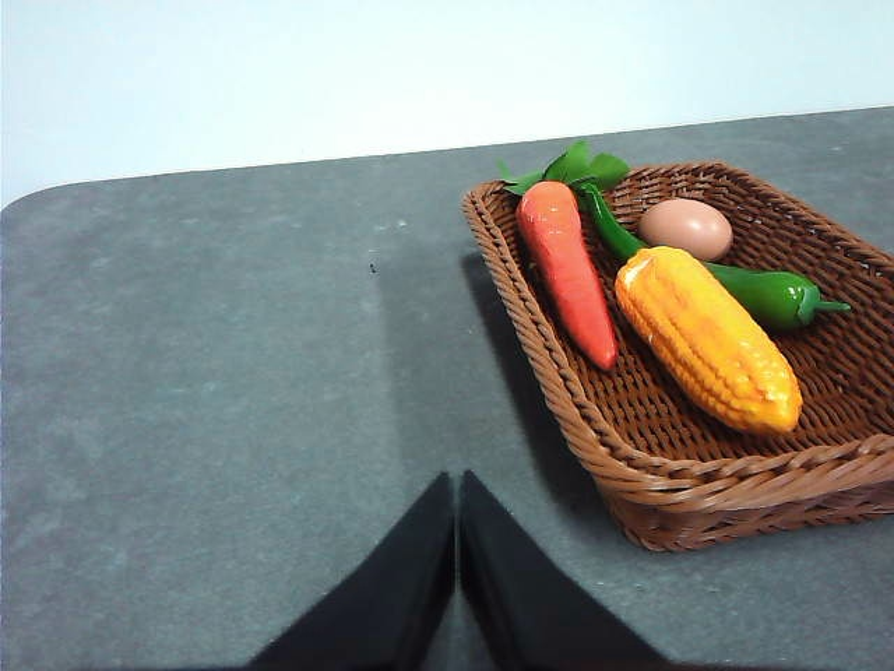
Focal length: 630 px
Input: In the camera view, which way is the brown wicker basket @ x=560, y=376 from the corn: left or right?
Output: left
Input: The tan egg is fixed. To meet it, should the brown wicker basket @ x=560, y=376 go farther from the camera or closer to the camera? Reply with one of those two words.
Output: farther
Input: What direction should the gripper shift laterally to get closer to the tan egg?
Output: right
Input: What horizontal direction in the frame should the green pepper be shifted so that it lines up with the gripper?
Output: left
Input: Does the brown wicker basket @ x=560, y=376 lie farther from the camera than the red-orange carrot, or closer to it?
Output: closer
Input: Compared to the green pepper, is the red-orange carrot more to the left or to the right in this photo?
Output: left
